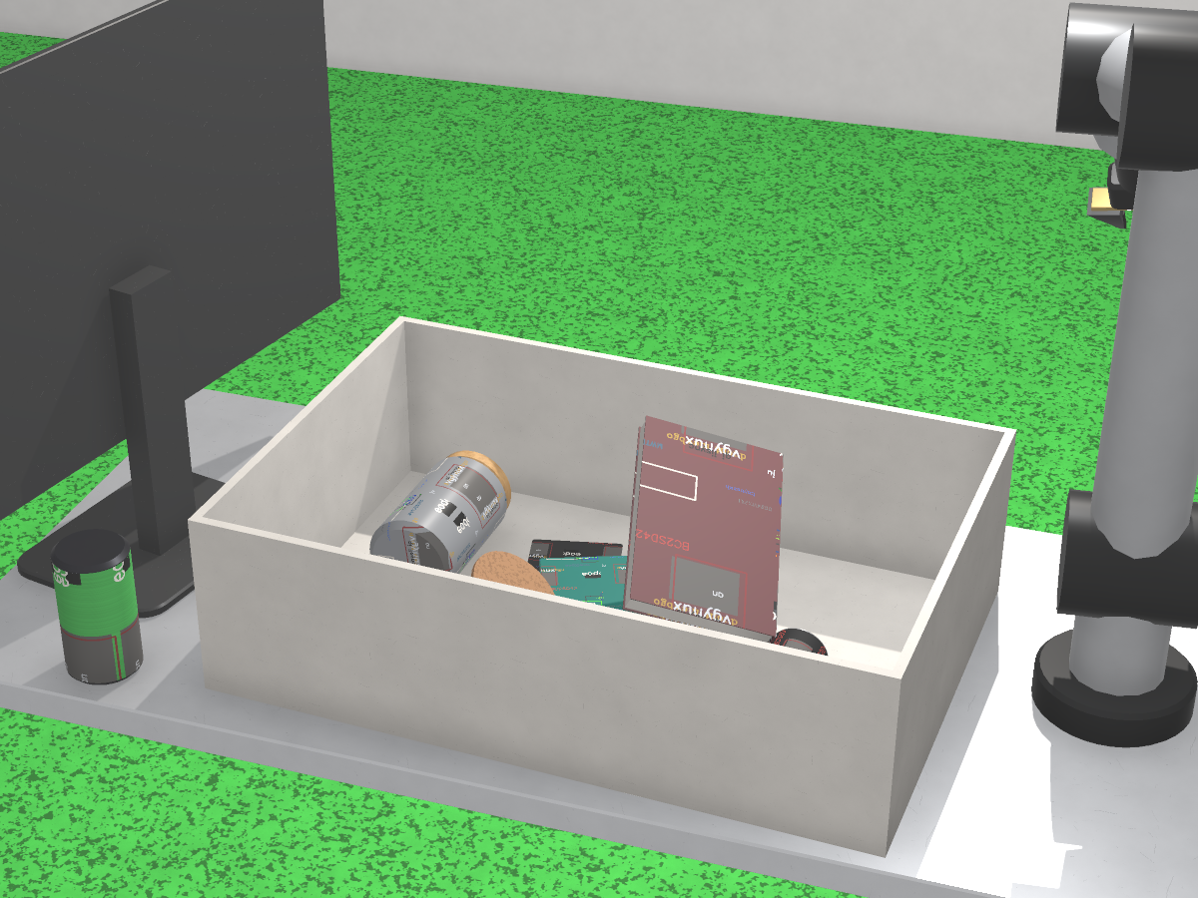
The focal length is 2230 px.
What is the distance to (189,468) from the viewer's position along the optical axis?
2081mm

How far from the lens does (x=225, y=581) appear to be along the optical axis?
6.059 feet

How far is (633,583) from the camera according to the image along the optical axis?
1859 millimetres

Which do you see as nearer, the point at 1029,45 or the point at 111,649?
the point at 111,649

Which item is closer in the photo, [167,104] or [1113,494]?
[1113,494]

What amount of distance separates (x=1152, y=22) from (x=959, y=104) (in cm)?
352.0

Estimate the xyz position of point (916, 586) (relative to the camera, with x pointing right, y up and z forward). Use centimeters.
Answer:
(29.2, -12.6, 205.1)

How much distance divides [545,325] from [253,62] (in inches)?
92.10

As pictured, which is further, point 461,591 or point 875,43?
point 875,43

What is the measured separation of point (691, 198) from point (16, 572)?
301.8 centimetres

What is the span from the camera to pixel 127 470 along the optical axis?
7.320 feet

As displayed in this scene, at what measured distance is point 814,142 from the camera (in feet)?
17.06

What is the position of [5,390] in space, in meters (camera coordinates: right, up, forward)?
(-0.497, 0.049, 1.871)

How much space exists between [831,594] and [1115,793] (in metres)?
0.35

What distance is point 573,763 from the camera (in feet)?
5.91

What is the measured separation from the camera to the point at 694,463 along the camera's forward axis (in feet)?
6.40

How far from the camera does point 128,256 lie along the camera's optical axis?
1.97 metres
